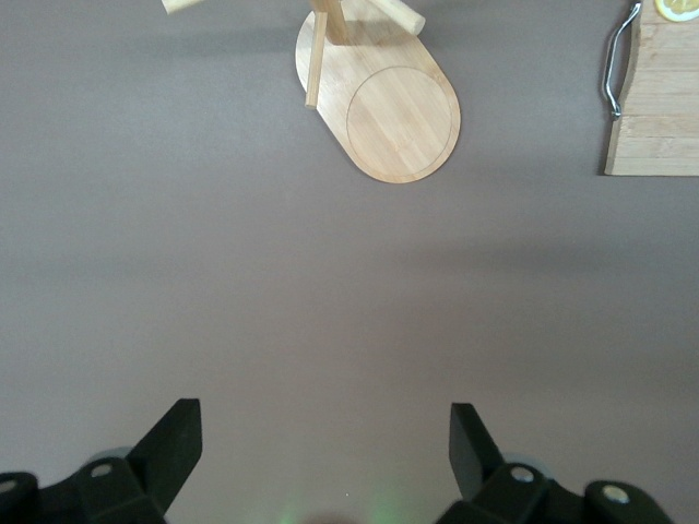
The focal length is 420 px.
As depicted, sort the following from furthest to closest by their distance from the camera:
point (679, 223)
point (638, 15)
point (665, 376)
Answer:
point (665, 376), point (679, 223), point (638, 15)

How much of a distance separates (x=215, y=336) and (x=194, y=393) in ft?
0.328

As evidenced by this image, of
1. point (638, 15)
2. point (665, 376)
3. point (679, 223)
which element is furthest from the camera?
point (665, 376)

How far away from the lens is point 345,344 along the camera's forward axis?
57.7 cm

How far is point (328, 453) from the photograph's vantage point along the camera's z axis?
2.070 feet

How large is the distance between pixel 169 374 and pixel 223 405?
0.088 metres

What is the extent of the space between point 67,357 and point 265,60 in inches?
19.51

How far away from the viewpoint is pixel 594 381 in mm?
577

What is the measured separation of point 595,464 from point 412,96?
57.9 centimetres

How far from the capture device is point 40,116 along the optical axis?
1.660 feet

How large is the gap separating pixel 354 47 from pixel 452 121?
13.6cm

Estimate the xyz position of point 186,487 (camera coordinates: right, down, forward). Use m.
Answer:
(-0.263, 0.349, 0.663)

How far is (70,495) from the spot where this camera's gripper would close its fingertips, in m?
0.086

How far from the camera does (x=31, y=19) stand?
18.73 inches

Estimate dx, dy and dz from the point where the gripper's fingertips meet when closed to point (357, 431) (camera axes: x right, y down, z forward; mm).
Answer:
(17, 179, 453)

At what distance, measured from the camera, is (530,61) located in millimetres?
466

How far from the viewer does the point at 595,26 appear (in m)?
0.452

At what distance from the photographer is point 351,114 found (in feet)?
1.576

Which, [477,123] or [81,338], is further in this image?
[81,338]

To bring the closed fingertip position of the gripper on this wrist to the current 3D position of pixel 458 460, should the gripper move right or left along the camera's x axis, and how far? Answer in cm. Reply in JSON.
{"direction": "right", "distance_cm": 4.4}

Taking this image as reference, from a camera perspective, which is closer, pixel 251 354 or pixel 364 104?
pixel 364 104

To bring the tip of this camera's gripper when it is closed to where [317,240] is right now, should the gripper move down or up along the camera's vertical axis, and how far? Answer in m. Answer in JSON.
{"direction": "up", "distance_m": 0.095}

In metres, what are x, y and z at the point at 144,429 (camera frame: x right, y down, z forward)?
(-0.314, 0.246, 0.634)

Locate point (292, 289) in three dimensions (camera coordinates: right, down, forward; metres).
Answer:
(-0.080, 0.031, 0.557)

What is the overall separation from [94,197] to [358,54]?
37.1cm

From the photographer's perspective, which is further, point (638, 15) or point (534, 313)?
point (534, 313)

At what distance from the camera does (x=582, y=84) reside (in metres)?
0.470
